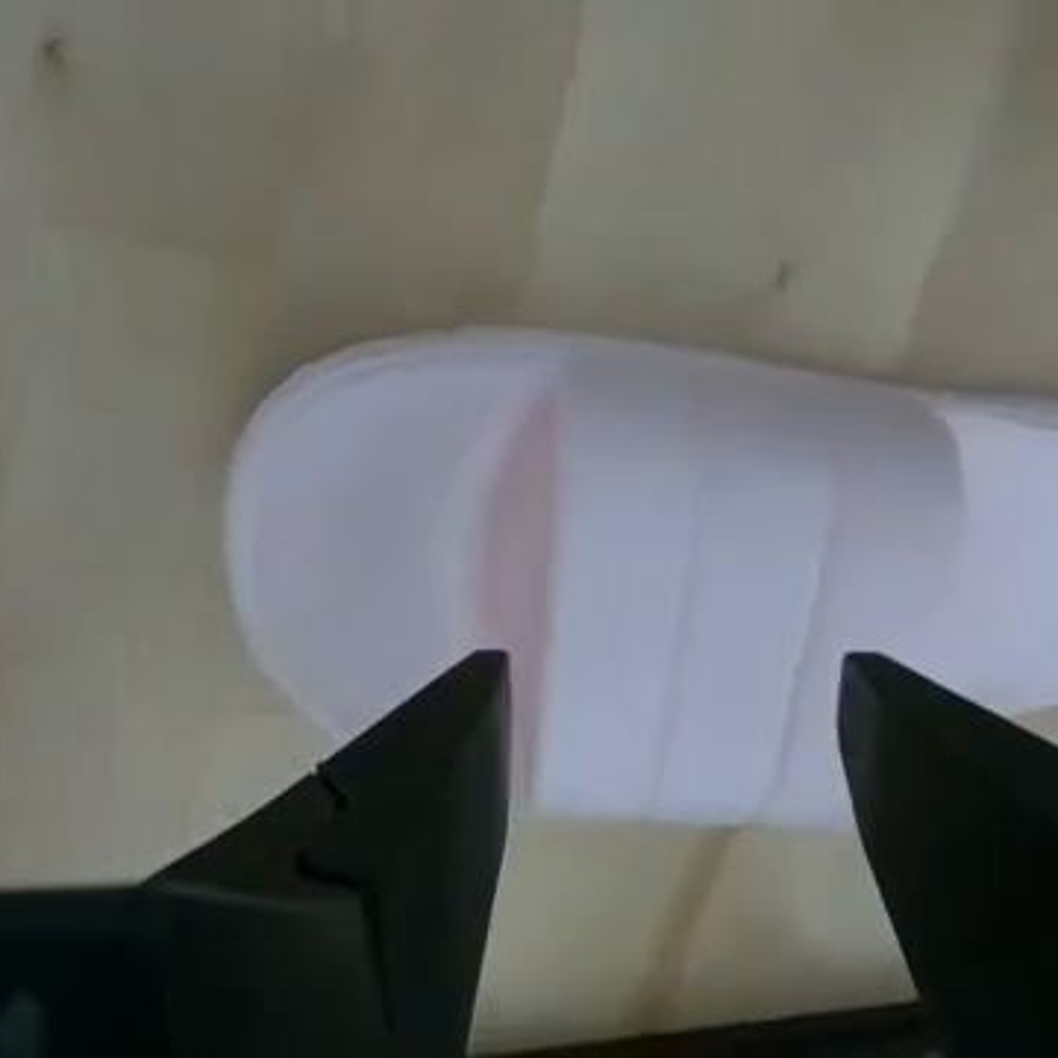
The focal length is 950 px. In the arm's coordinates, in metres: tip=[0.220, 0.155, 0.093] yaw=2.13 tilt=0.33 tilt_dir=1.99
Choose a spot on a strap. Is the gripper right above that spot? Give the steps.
Strap: at (695, 636)
Where the gripper would land: (564, 544)
Offset right in the picture: about 0.022 m
Offset up in the picture: about -0.018 m
Picture right, in the arm's axes = (cos(yaw), sin(yaw)) = (cos(2.13), sin(2.13)) = (-0.531, 0.848)
Picture up, in the arm's axes = (-sin(yaw), cos(yaw)) = (-0.848, -0.531)
Move = offset right * picture right + offset up * picture up = 0.022 * (-0.531, 0.848) + (-0.018) * (-0.848, -0.531) = (0.004, 0.028) m
Goal = tip + move = (0.220, 0.155) + (0.004, 0.028) = (0.224, 0.183) m
Distance to move = sqrt(0.004^2 + 0.028^2) = 0.028 m
Lined up (within 0.02 m)? 0.028 >= 0.02, so no
